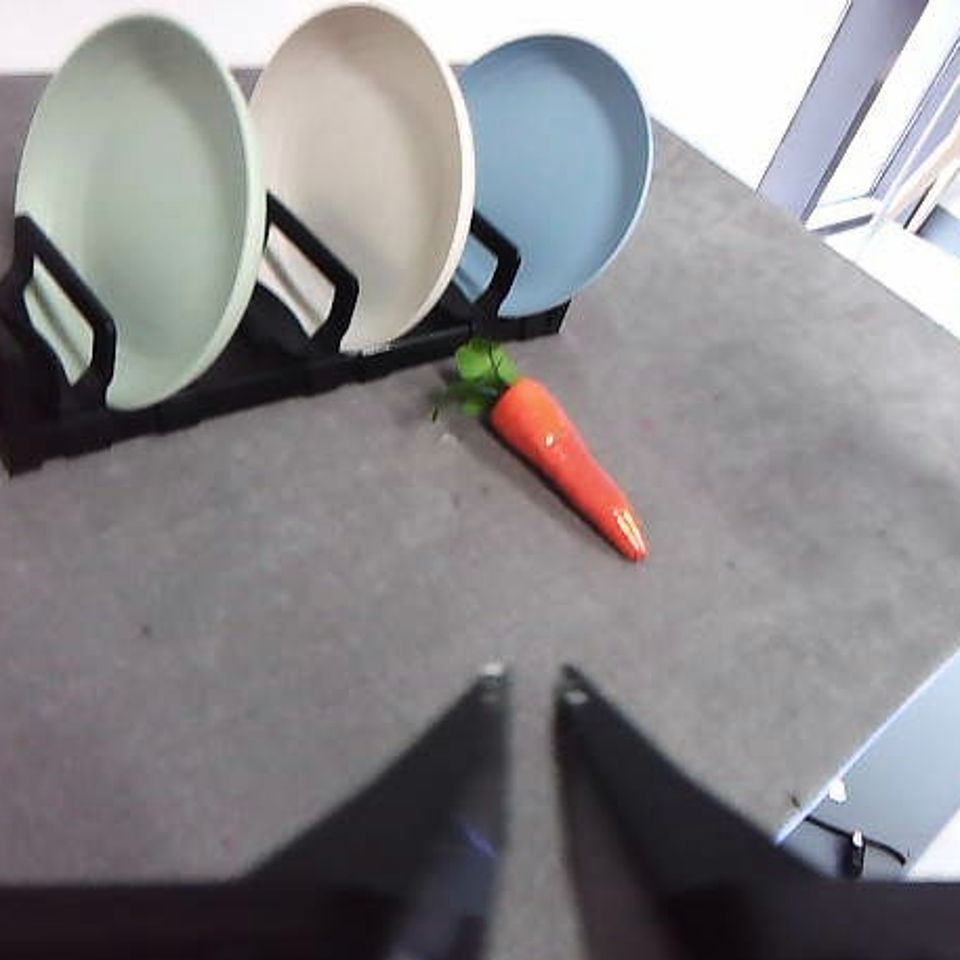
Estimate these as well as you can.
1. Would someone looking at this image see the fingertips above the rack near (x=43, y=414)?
No
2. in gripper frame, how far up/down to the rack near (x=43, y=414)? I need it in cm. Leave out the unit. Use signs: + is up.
-6
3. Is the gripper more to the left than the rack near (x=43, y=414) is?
No
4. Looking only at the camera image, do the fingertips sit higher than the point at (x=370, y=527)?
No
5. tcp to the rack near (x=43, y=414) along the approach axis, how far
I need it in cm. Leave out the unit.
36
